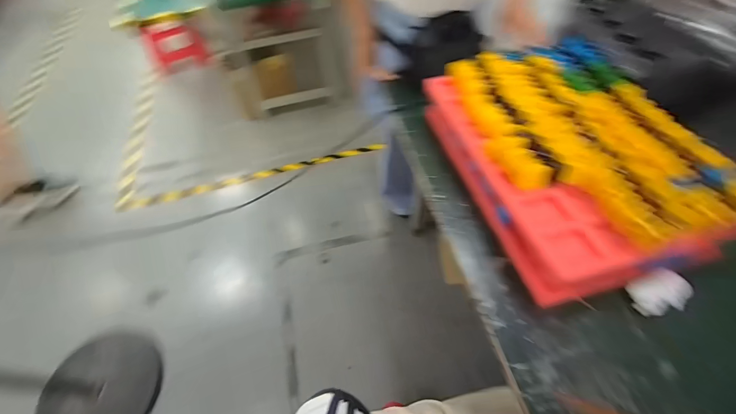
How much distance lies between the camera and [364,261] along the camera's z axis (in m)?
1.35

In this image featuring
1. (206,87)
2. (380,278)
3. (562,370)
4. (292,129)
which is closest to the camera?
(562,370)

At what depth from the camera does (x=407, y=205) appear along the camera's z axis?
1.39m

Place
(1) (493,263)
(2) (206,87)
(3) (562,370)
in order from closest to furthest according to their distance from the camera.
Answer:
(3) (562,370), (1) (493,263), (2) (206,87)

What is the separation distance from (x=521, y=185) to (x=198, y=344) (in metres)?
1.45

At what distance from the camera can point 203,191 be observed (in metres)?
1.63

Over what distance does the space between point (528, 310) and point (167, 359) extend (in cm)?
142.4

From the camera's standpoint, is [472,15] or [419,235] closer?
[472,15]

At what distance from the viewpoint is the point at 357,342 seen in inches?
48.09

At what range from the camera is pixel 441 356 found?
113.2 cm

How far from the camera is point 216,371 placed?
1365 mm

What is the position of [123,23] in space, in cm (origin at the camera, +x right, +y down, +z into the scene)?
(-91.8, -68.9, 119.9)

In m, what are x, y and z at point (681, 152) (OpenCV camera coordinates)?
(0.504, -0.087, 0.514)

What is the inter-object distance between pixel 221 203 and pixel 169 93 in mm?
786

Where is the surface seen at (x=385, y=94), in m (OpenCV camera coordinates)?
(0.051, -0.323, 0.916)

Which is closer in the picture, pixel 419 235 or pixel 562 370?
pixel 562 370

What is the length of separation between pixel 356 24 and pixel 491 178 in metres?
0.57

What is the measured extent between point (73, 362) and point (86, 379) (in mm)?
80

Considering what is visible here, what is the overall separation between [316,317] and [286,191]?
0.64 meters

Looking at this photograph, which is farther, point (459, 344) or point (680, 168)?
point (459, 344)

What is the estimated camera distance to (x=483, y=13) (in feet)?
2.81

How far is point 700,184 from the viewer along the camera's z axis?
19.32 inches

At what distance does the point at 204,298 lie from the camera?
4.747 ft
